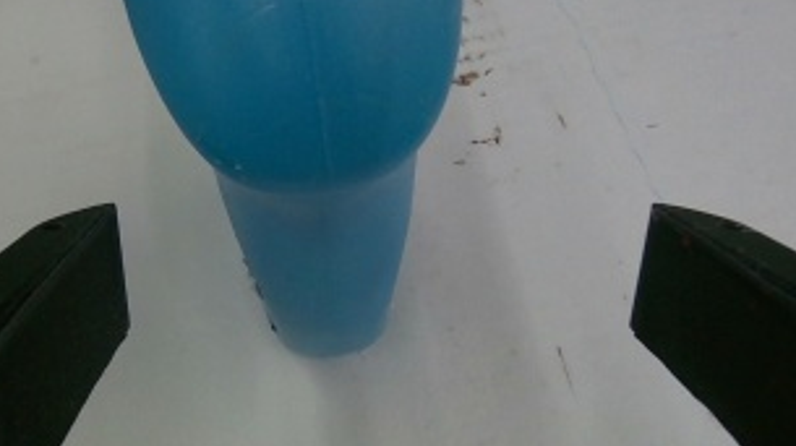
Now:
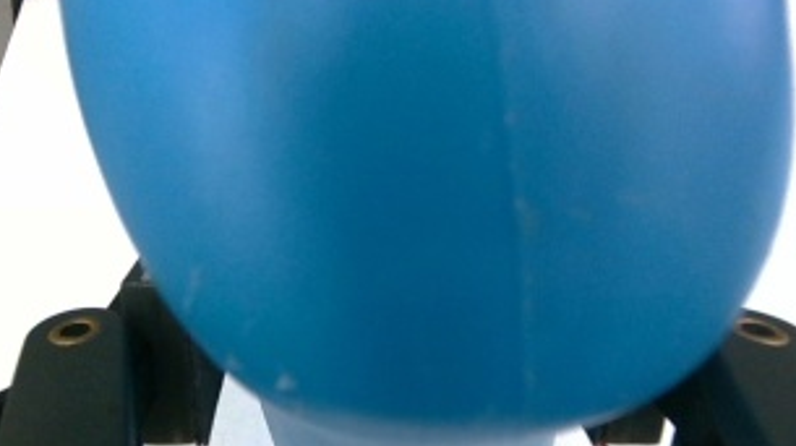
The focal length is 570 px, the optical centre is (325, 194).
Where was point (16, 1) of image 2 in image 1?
out of view
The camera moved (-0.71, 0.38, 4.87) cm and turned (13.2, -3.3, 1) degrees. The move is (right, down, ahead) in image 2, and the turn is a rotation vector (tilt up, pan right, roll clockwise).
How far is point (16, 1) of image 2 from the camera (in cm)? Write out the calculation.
Match in image 1: out of view, so can't triangulate
Depth by eye ≈ 35.2 cm
